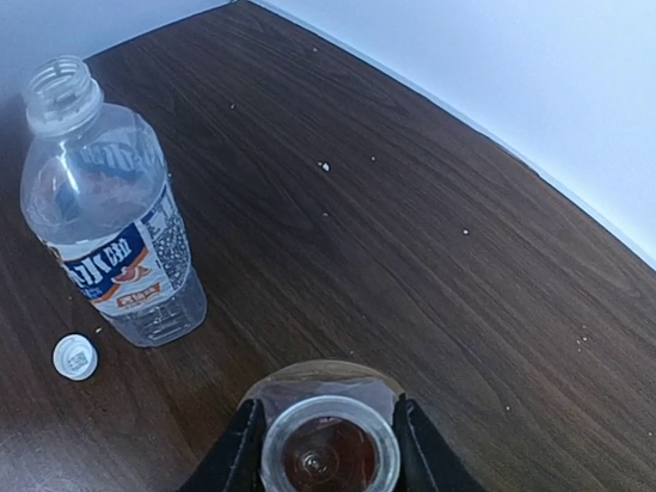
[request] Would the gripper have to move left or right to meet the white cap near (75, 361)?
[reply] Left
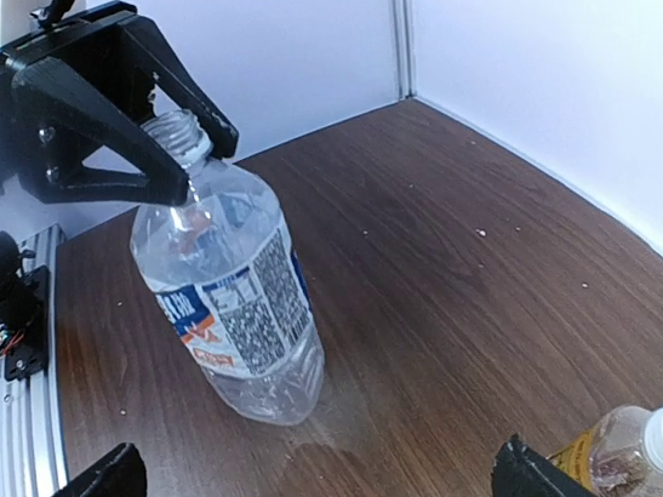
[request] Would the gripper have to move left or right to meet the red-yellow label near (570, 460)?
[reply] Right
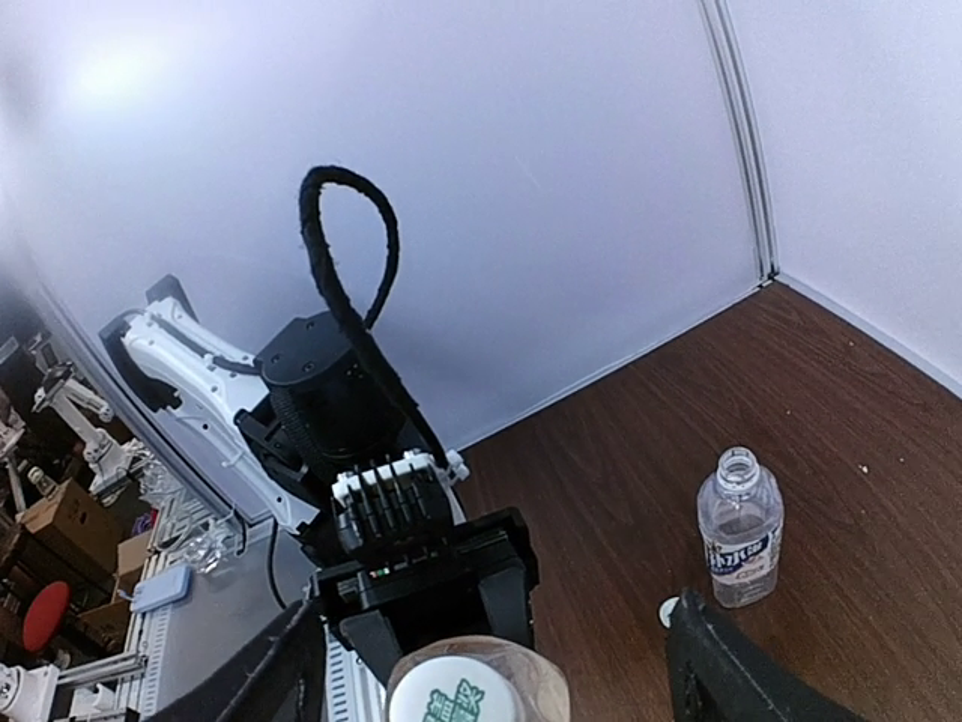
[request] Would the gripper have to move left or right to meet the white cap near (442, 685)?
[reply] Left
